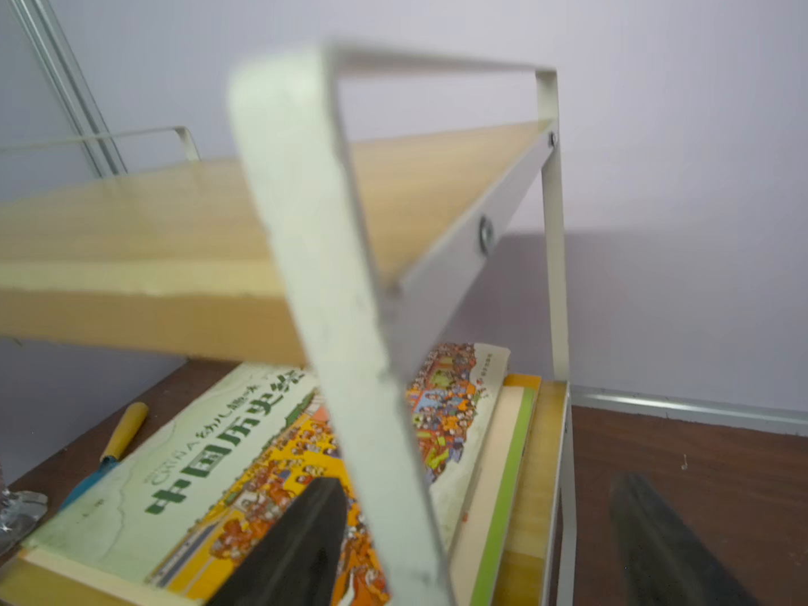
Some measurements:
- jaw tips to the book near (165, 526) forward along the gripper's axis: 0.066 metres
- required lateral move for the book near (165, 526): left
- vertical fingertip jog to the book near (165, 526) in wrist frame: 0.132 metres down
